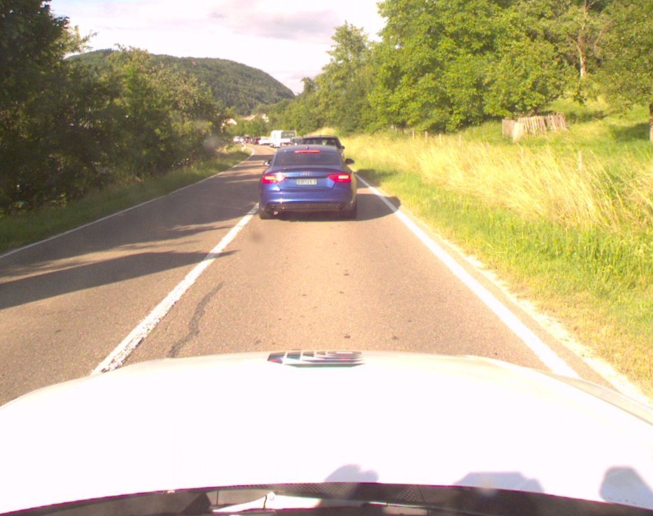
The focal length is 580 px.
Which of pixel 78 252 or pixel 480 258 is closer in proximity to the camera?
pixel 480 258

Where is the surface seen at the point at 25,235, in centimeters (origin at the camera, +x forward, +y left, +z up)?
(886, 465, 35)

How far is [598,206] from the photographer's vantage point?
365 inches

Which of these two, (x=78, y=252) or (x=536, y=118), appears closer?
(x=78, y=252)

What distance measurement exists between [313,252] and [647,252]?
12.7 feet

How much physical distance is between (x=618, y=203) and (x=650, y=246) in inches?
69.6

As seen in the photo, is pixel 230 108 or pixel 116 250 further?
pixel 230 108

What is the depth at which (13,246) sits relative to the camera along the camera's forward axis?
8346 mm

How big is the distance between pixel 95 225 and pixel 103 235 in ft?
4.19

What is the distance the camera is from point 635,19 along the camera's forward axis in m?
17.9

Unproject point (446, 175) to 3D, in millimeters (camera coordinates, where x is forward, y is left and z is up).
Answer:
(16289, -3355, 2308)

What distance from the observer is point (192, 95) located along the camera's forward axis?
3619 centimetres

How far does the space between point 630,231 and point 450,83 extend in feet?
89.7

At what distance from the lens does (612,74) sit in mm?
18420

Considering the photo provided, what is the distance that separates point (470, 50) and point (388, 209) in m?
25.5

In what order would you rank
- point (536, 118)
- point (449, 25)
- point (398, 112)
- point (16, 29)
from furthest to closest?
point (398, 112)
point (449, 25)
point (536, 118)
point (16, 29)

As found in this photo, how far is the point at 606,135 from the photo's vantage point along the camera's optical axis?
21.2 m

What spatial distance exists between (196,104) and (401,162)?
1698cm

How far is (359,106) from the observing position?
59.2 metres

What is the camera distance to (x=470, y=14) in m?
32.6

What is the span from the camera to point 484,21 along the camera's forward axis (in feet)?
106

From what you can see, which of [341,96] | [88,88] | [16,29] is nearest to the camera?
[16,29]

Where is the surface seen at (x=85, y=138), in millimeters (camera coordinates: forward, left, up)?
(13767, 5972, 2883)
